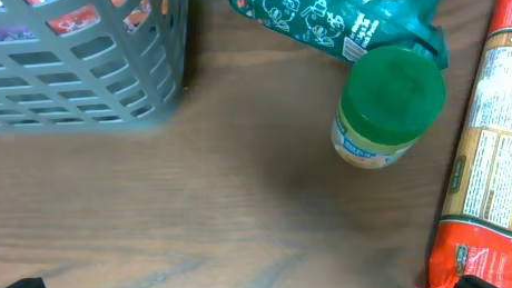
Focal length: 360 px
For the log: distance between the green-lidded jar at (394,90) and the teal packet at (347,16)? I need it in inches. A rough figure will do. 3 in
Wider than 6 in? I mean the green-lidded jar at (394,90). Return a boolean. false
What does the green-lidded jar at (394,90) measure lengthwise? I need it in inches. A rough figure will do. 4 in
